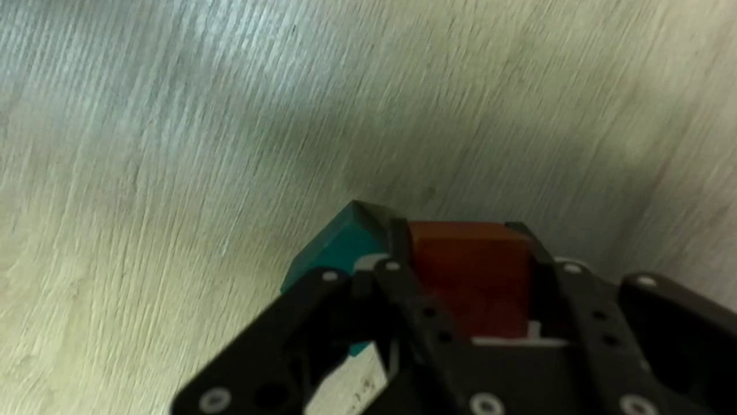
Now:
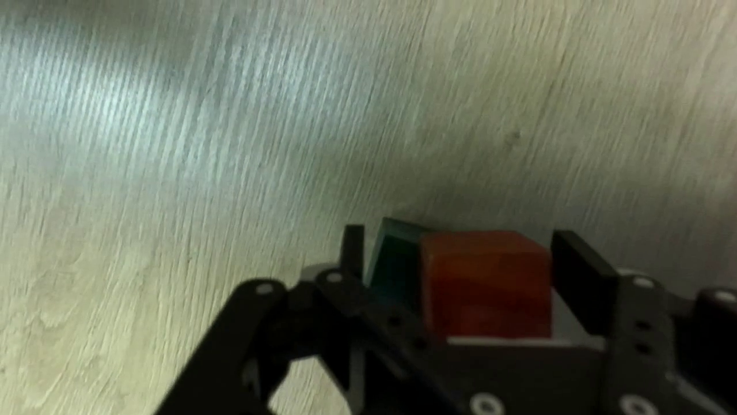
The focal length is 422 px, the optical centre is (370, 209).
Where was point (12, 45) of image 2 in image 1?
out of view
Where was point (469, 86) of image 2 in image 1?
[394, 144]
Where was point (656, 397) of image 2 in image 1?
on the gripper
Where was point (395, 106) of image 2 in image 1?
[326, 155]
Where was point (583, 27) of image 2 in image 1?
[499, 103]
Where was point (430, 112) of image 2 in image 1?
[358, 163]
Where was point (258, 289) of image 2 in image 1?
on the gripper
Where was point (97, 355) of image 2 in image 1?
[28, 354]
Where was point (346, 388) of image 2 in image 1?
on the gripper
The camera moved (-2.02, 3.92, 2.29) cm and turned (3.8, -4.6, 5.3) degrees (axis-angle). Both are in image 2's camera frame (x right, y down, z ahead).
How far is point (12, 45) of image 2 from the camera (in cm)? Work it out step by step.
Match in image 1: out of view, so can't triangulate
Depth ≈ 21.2 cm
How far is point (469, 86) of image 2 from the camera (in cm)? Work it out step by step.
Match in image 1: (394, 144)
Lens distortion: small
With the camera's turn undone = (394, 144) rotated by (-3.8, 4.6, -5.3) degrees = (423, 169)
Shift in y = 169 - 86 = 83 px
Pixels from centre = 169 - 209 = -40 px
Depth = (focal length * move down - pixels from centre * move ahead) / shift = (422 * 3.92 - (-40) * 2.29) / 83 = (1654.24 - (-91.6)) / 83 = 1745.84 / 83 = 21.0 cm
